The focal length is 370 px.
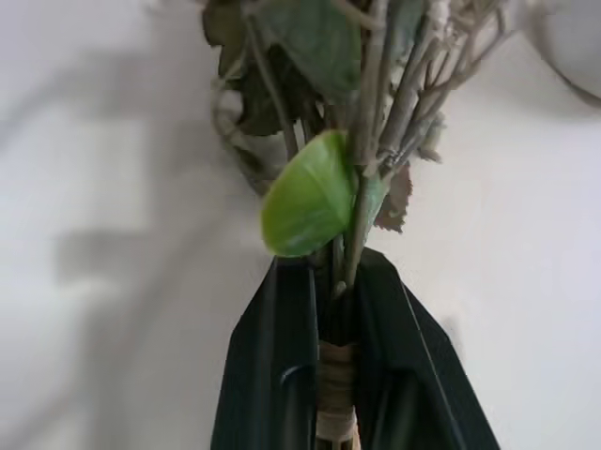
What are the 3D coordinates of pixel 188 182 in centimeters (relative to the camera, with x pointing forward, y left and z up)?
(13.3, 4.0, 1.6)

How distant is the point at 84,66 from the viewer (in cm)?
14.5

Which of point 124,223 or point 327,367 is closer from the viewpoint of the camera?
point 327,367

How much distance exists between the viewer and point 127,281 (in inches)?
4.85

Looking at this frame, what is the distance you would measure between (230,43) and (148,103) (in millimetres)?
50

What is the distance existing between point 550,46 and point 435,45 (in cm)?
12.0

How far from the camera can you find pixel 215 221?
129 mm

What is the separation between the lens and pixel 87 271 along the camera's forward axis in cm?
12.4

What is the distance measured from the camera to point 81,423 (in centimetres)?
11.3

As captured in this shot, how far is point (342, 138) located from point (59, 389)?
117mm

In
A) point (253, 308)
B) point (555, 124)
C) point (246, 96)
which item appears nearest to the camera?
point (253, 308)

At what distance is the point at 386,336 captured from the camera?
0.208 feet

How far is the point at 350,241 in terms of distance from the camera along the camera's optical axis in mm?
73

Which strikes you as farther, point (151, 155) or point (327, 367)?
point (151, 155)

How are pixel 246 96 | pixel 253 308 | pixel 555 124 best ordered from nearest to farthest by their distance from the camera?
1. pixel 253 308
2. pixel 246 96
3. pixel 555 124

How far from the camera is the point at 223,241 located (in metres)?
0.127

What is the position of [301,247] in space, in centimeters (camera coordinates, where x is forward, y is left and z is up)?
(7.3, 0.0, -0.4)

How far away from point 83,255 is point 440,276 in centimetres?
12.2

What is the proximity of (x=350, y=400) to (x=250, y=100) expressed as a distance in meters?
0.086

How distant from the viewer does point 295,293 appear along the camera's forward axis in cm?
6.7

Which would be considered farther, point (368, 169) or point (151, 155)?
point (151, 155)

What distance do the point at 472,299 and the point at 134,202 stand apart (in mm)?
122

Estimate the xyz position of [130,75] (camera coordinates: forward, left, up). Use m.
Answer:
(0.145, 0.067, 0.060)
